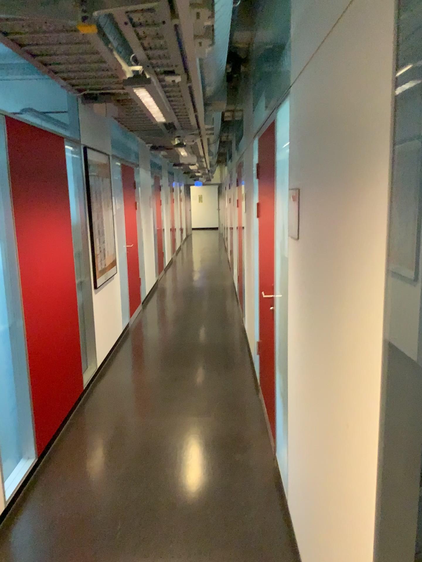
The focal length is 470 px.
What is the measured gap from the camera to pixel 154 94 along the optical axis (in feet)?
9.39

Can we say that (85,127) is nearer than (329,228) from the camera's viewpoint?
No

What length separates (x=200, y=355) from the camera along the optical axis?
486cm

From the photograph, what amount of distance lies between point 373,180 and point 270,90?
8.78 feet

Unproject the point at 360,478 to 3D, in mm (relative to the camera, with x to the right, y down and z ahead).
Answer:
(369, 501, 1144)

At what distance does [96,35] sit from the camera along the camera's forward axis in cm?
191

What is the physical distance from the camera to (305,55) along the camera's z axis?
169 cm

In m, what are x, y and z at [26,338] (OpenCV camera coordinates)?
(-1.12, 0.39, 2.85)

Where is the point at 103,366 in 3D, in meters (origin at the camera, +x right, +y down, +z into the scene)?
(-1.05, 0.91, 4.61)

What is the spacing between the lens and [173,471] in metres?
2.86

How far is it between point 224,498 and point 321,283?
1.64m

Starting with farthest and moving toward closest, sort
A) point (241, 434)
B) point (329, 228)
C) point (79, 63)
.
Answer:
point (241, 434)
point (79, 63)
point (329, 228)

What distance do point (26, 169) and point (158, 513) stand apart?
2.14 metres

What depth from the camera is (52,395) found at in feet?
10.3

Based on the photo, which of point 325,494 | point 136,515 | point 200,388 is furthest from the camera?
point 200,388

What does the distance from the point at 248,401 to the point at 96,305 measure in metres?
1.73

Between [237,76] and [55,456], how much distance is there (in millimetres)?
3358

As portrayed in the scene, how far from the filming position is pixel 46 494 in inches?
105

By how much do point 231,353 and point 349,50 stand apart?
4.01 m

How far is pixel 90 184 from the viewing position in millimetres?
4301

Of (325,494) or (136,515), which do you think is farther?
(136,515)

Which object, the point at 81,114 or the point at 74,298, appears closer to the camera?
the point at 74,298

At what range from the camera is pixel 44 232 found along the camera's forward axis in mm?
3121
